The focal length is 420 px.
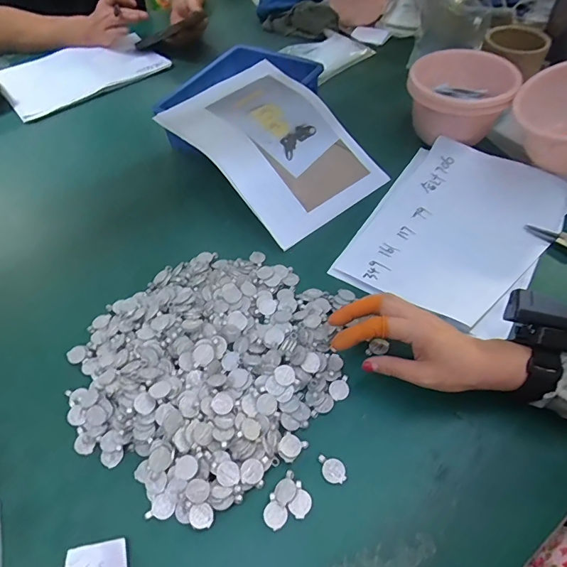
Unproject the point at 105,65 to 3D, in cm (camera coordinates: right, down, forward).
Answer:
(-36.4, -44.5, 84.9)

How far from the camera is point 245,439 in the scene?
378mm

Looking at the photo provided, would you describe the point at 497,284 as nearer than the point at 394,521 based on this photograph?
No

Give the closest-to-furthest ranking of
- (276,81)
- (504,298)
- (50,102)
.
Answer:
1. (504,298)
2. (276,81)
3. (50,102)

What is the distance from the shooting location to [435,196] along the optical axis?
1.940 ft

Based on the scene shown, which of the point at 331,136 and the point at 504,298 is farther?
the point at 331,136

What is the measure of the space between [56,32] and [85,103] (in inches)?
9.73

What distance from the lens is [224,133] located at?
578mm

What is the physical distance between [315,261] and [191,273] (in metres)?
0.157

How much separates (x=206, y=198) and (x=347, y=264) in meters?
0.244

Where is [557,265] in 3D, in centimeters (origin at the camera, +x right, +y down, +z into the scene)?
(33.0, -2.2, 50.1)

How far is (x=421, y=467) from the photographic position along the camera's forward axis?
1.226ft

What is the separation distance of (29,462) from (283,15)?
966 millimetres

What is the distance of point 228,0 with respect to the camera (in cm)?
108.6

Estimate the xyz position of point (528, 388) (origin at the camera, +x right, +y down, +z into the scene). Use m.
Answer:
(0.221, 0.095, 0.375)

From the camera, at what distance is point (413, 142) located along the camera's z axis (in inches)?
27.62

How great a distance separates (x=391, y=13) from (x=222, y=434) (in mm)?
941

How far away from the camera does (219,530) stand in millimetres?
348

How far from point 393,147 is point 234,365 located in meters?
0.524

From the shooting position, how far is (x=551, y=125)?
24.88 inches

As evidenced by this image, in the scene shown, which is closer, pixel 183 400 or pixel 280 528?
pixel 280 528

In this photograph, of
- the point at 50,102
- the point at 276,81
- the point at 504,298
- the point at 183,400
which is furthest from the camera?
the point at 50,102

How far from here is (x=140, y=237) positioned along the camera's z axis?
23.31 inches
